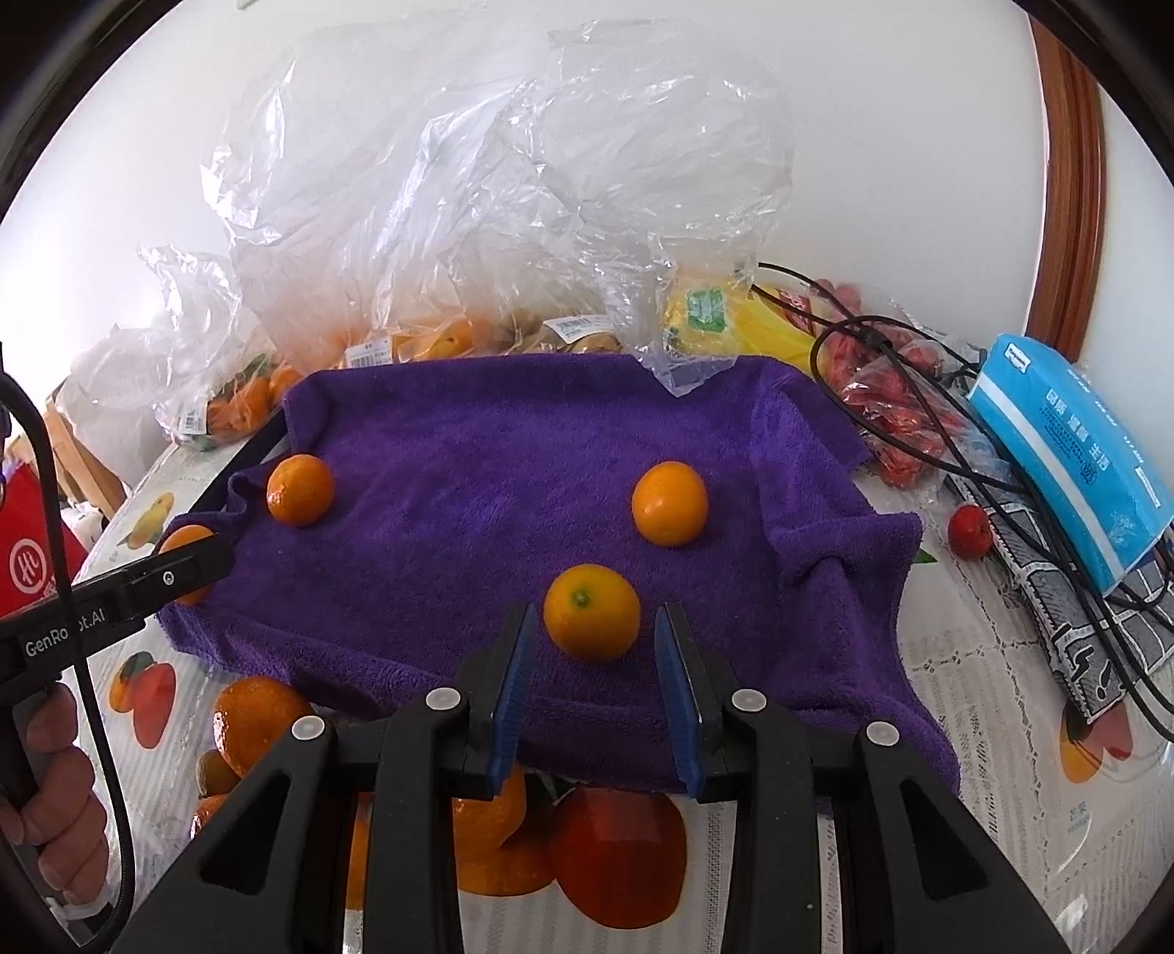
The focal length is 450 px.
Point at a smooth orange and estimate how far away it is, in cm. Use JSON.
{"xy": [588, 607], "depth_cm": 13.7}
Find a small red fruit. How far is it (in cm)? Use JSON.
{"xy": [972, 538], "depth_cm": 16.2}
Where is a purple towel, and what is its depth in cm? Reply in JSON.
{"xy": [486, 475], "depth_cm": 23.4}
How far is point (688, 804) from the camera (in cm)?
11.6
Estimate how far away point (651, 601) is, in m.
0.17
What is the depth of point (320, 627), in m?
0.17
